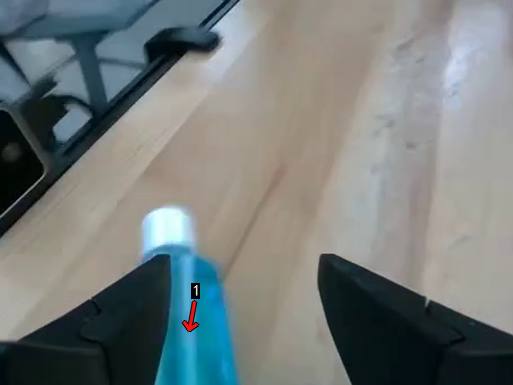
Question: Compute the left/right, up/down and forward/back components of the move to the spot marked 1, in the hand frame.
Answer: Left: 1.7 cm / down: 2.5 cm / forward: 0.4 cm

